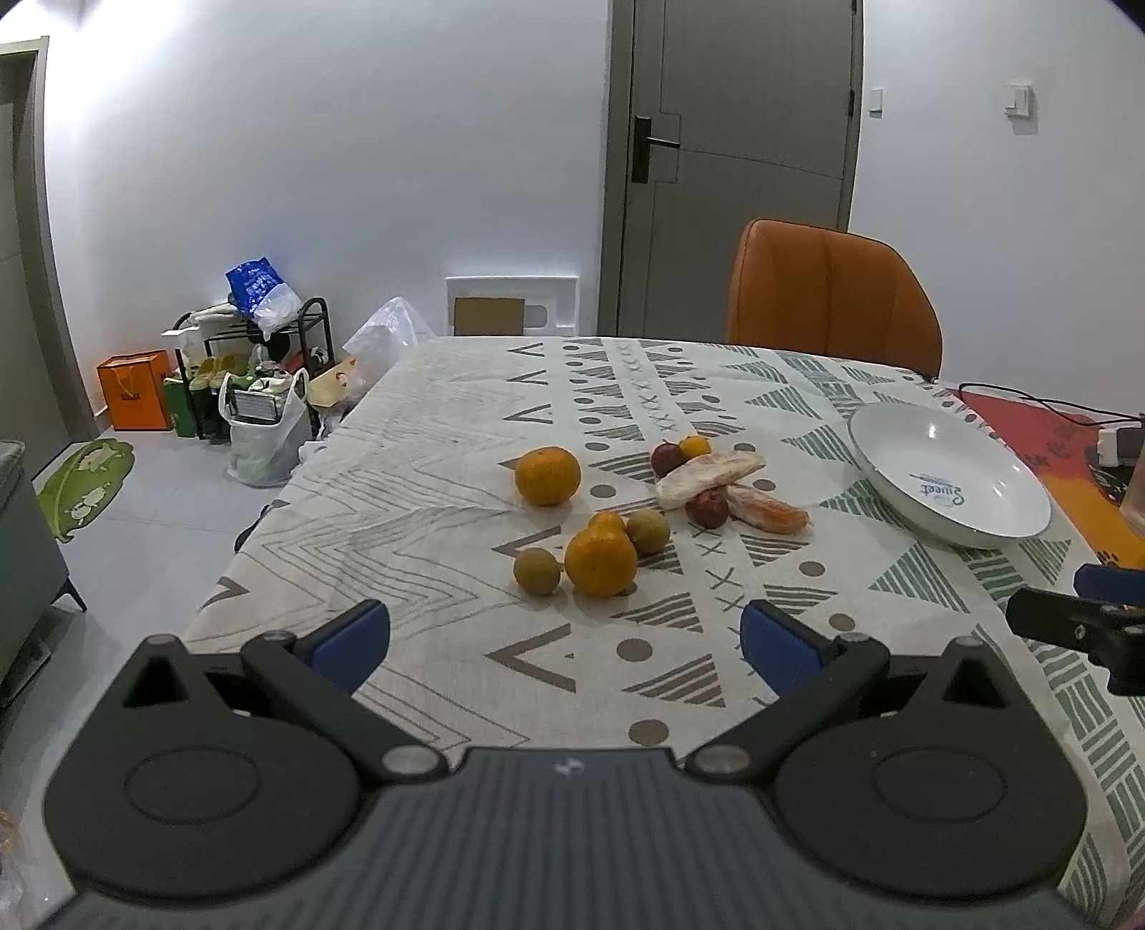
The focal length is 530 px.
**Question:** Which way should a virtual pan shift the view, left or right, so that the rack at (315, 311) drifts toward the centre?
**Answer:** Left

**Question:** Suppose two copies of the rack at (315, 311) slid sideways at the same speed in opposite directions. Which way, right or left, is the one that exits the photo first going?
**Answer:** Left

